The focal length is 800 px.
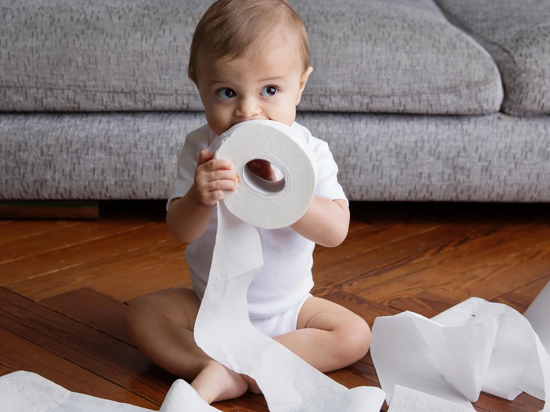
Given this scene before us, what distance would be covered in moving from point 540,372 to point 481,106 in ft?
2.47

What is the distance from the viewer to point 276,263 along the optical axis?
3.53 ft

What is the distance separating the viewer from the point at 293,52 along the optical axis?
947mm

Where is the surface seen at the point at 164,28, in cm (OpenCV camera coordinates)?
(-23, -36, 164)

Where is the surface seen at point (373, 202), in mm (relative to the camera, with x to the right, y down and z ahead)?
(237, -8, 1936)

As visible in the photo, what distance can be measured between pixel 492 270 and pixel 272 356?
0.66 m

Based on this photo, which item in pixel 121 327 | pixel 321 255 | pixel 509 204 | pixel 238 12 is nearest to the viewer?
pixel 238 12

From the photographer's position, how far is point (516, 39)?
1.71 m

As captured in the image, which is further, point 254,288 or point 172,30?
point 172,30

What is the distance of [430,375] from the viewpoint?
3.52ft

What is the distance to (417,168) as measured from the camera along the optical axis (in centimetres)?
170

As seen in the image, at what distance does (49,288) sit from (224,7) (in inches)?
26.6

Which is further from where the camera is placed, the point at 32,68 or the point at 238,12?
the point at 32,68

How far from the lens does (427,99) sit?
166 centimetres

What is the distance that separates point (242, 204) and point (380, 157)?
82 cm

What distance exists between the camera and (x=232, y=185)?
90cm

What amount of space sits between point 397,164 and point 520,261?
12.6 inches

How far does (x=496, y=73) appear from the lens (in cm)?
167

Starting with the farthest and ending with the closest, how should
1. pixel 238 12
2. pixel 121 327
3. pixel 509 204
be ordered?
1. pixel 509 204
2. pixel 121 327
3. pixel 238 12

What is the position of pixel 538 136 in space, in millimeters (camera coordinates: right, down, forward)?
(552, -146, 1689)

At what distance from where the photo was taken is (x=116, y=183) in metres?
1.70

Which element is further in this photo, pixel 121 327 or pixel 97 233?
pixel 97 233

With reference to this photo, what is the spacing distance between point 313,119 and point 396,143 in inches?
7.1
